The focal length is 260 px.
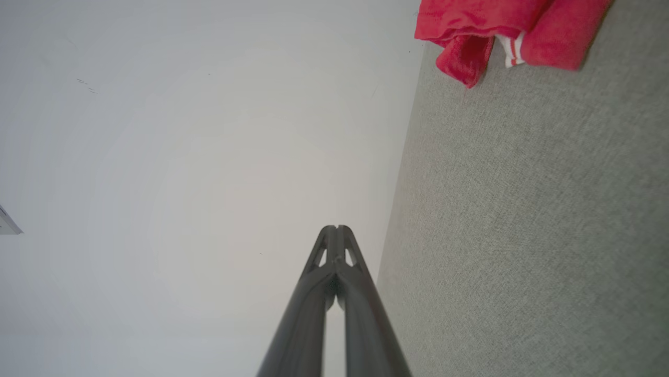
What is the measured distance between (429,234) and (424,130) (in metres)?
0.116

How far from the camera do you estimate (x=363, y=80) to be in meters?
0.535

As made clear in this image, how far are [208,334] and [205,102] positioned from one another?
0.766 m

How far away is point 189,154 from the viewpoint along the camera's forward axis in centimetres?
56.4

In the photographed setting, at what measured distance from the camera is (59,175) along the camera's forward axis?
1.776 feet

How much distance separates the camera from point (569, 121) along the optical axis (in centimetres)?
12.0

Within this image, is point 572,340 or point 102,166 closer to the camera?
point 572,340

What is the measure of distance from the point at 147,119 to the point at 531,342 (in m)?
0.667

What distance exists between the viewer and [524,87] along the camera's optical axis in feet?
0.479

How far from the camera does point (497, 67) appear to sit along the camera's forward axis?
169 millimetres

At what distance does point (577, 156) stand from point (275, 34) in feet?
1.730

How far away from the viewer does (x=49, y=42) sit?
1.384ft

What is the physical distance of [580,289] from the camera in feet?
0.378

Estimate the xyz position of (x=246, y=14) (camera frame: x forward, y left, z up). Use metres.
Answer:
(0.476, 0.160, 0.329)

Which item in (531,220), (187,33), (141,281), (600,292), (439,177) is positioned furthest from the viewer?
(141,281)

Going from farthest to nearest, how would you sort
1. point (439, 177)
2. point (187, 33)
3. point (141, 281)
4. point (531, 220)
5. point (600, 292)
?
1. point (141, 281)
2. point (187, 33)
3. point (439, 177)
4. point (531, 220)
5. point (600, 292)

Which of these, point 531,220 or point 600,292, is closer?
point 600,292

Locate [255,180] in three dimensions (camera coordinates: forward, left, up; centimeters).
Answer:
(59.2, 17.5, 1.9)

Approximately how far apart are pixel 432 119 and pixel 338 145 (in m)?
0.308

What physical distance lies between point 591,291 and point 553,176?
5.6 centimetres

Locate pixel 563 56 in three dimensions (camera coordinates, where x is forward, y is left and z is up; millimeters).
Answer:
(111, -104, 60)

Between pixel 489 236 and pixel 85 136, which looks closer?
pixel 489 236

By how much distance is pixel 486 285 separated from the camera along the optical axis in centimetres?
18.0
